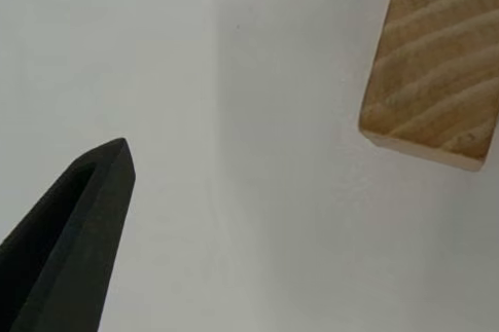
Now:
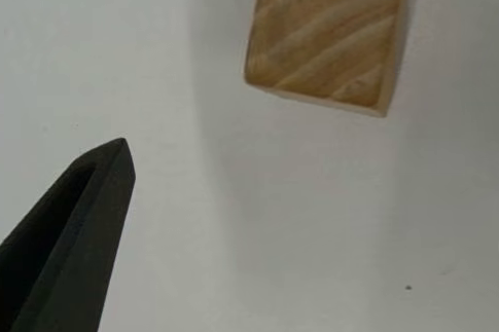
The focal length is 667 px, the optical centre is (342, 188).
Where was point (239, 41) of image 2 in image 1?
[341, 90]
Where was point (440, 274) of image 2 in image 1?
out of view
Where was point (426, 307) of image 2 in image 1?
out of view
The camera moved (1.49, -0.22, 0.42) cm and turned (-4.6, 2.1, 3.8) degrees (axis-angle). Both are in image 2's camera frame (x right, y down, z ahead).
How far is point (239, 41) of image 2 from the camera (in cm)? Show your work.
Match in image 1: (341, 90)
Lens distortion: small
Corrected for the turn = (341, 90) rotated by (4.6, -2.1, -3.8) degrees = (308, 36)
Parallax in x = 308 - 239 = 69 px
Pixels from centre = 308 - 342 = -34 px
Depth = (focal length * move right - pixels from centre * move ahead) / parallax = (667 * 1.49 - (-34) * 0.42) / 69 = (993.83 - (-14.28)) / 69 = 1008.11 / 69 = 14.6 cm
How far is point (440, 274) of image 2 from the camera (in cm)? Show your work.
Match in image 1: out of view, so can't triangulate
Depth by eye ~ 19.1 cm
